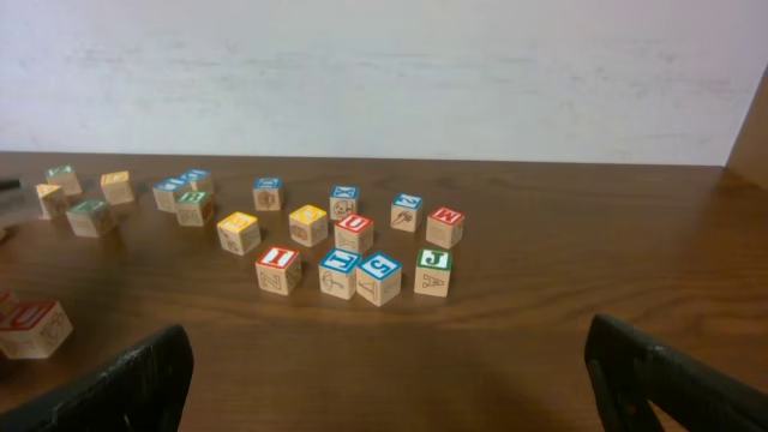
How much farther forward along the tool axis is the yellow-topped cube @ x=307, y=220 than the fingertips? 289 mm
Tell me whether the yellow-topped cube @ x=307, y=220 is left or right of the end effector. left
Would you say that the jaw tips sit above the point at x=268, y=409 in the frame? yes
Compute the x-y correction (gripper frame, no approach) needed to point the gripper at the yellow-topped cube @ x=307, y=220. left: 76 mm / down: 100 mm
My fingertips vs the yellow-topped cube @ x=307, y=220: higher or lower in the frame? lower
